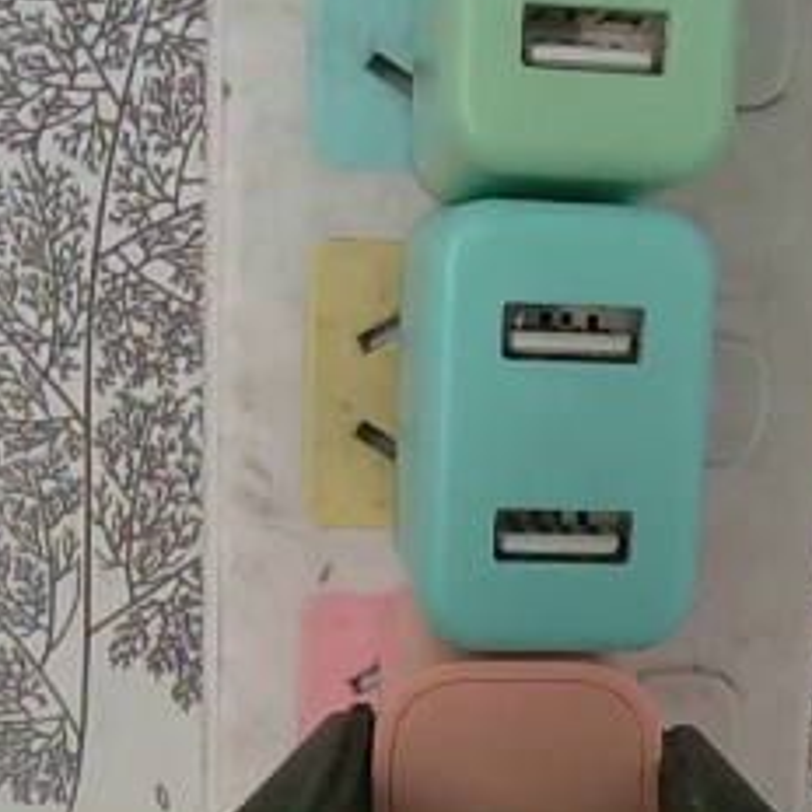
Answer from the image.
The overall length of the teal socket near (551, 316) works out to 3.9 centimeters.
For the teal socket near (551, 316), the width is 2.7 centimeters.
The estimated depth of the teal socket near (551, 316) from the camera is 12.0 centimeters.
